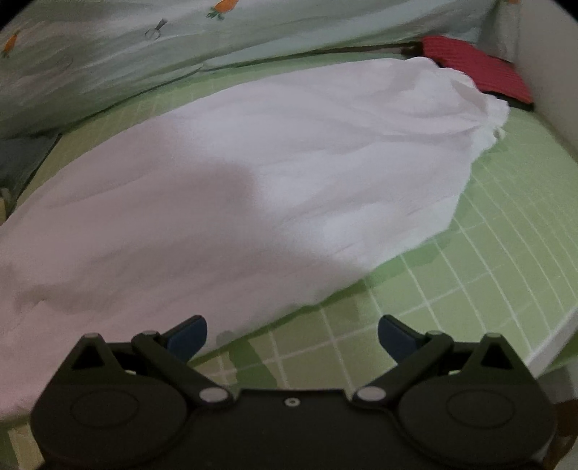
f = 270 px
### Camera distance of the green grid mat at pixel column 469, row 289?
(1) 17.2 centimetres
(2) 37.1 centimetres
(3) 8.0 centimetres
(1)

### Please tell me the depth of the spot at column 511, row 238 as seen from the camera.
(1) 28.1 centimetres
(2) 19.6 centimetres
(2)

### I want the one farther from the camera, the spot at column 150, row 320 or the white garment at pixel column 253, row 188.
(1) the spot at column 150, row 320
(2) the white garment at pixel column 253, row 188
(2)

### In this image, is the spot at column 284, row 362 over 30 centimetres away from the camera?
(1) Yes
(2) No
(2)

